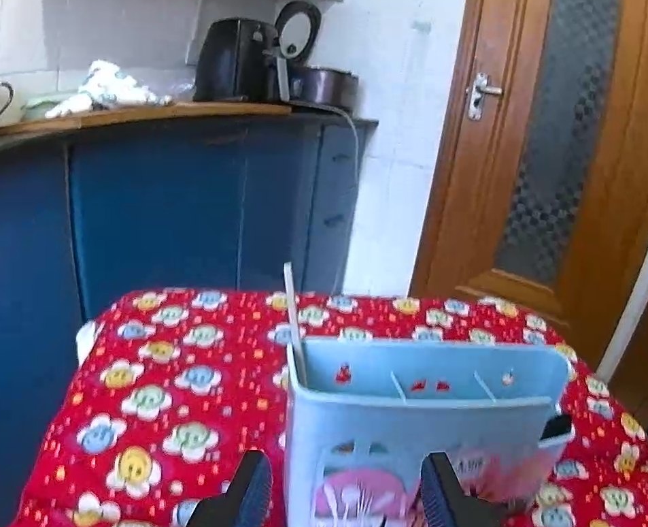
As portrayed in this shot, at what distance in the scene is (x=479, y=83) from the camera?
4.439 feet

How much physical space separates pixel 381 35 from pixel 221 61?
67.7 cm

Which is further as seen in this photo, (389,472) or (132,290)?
(132,290)

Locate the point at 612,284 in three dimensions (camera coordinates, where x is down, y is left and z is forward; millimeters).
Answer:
(24, -1085, 1323)

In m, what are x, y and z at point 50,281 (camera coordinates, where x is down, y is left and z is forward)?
(0.005, 0.431, 0.564)

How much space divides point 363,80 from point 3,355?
1.50 metres

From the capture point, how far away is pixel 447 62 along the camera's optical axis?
140.0 centimetres

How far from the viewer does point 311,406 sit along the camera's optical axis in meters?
0.19

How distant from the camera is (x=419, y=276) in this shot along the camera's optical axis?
166.4cm

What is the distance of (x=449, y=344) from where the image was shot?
258mm

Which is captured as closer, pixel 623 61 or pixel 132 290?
pixel 132 290

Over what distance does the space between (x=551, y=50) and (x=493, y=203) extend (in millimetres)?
638

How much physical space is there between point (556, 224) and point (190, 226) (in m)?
1.25

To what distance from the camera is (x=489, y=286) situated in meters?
1.55

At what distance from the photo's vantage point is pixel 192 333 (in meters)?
0.42

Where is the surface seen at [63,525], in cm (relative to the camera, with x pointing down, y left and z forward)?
(15.3, 17.2, 19.1)

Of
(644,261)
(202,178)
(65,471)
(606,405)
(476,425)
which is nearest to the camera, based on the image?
(476,425)

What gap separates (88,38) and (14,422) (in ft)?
3.25

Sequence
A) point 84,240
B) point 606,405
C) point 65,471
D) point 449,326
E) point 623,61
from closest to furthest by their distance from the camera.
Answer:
point 65,471 → point 606,405 → point 449,326 → point 84,240 → point 623,61

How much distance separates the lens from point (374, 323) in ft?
1.57

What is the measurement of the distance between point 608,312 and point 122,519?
1.67 metres

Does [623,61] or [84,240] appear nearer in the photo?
[84,240]

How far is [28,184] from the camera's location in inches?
19.18
